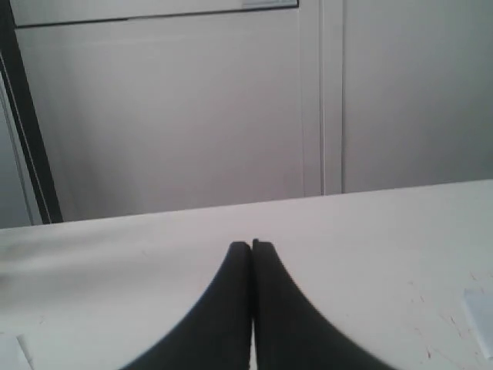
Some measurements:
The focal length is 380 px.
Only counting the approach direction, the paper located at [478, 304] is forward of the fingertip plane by 24.8 centimetres.
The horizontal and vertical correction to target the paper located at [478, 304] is 26.0 centimetres right and 22.2 centimetres down.
